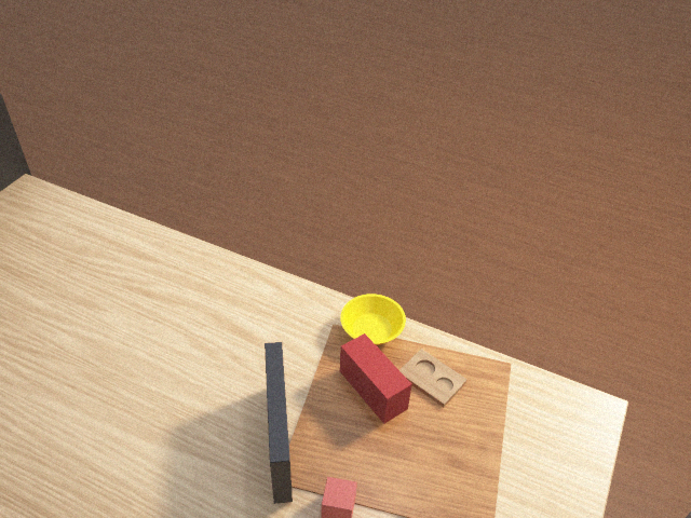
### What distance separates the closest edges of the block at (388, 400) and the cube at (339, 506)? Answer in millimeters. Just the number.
115

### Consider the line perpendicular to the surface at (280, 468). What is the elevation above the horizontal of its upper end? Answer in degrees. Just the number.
0

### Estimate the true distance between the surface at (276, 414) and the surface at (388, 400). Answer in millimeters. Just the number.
161

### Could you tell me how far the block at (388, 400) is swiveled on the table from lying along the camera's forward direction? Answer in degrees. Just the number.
37

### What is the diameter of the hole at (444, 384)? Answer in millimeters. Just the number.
26

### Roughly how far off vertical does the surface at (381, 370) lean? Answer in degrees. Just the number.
90

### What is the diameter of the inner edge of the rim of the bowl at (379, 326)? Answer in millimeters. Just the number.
93

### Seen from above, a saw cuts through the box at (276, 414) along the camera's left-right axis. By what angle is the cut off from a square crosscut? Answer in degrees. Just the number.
8

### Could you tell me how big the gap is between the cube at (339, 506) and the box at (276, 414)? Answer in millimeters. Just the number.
41

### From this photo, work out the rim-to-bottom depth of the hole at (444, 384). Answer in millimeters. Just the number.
5

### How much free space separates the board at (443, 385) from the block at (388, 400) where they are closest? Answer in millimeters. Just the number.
25

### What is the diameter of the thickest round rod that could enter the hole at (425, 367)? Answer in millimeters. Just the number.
30

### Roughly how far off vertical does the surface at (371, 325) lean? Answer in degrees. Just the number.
90

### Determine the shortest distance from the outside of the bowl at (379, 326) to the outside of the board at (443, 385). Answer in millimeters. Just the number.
39

